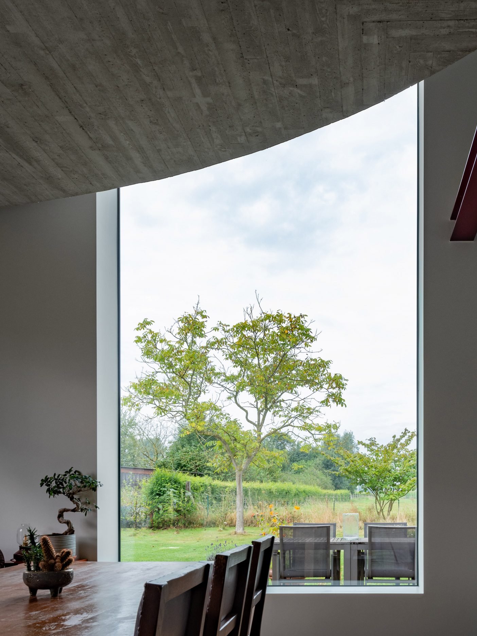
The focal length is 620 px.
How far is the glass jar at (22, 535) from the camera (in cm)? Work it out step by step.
Endpoints: (23, 523), (23, 546)
Physical span ≈ 9.0 cm
Span in the image = 546 - 523 = 23 px
Distance from the camera = focal length × physical span / span in the image = 620 × 9.0 / 23 = 242.6 cm
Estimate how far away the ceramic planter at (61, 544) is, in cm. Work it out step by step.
Endpoints: (42, 535), (75, 535)
Physical span ≈ 23.8 cm
Span in the image = 75 - 42 = 33 px
Distance from the camera = focal length × physical span / span in the image = 620 × 23.8 / 33 = 447.2 cm
